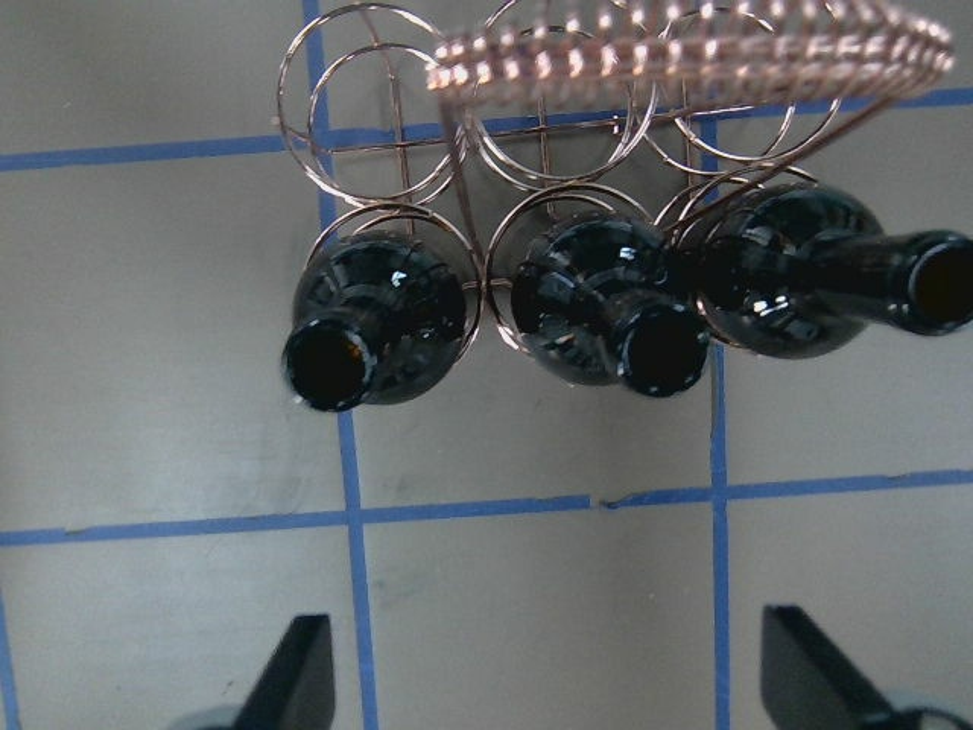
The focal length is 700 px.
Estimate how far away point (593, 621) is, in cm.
46.6
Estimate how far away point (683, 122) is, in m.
0.42
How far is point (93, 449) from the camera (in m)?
0.45
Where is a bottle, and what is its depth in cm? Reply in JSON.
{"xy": [792, 265], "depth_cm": 26.1}
